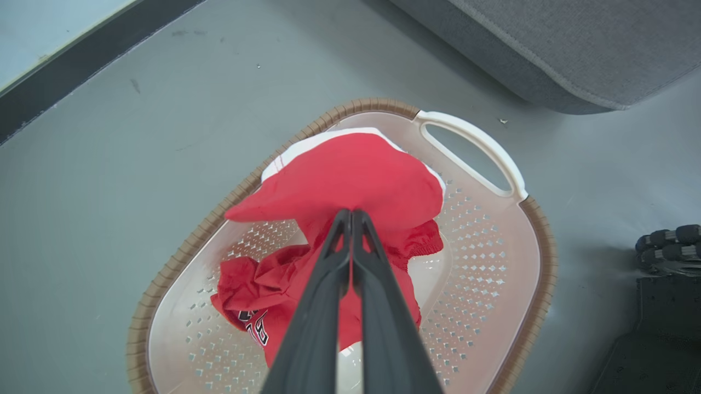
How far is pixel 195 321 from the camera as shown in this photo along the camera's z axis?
0.743 ft

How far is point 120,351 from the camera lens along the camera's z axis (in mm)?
301

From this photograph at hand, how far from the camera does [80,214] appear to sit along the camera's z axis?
0.329 metres

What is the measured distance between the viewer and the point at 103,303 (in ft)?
1.018

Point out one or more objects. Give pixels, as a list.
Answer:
- clothing [350, 175]

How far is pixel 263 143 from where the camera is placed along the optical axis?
38.1 centimetres

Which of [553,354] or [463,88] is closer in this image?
[553,354]

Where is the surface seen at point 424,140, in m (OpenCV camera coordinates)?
(0.066, -0.063, 0.241)

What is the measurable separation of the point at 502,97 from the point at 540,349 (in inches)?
15.52

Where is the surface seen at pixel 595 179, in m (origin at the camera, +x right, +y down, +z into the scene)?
(0.411, -0.052, 0.435)

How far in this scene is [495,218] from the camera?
24.0 centimetres

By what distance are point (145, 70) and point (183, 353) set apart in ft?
1.323

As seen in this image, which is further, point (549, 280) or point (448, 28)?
point (448, 28)

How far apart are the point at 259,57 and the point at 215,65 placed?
68mm

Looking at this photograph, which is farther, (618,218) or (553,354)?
(618,218)

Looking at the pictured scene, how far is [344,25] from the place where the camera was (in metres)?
0.441

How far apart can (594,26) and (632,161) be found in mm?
360

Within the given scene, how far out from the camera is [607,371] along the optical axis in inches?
13.04
